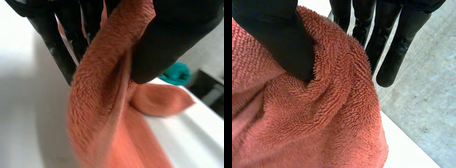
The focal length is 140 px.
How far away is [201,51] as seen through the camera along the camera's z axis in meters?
1.31

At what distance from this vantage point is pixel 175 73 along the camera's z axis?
534 millimetres

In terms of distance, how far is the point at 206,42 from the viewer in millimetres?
1245

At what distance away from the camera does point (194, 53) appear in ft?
4.19

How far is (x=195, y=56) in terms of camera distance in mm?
1312
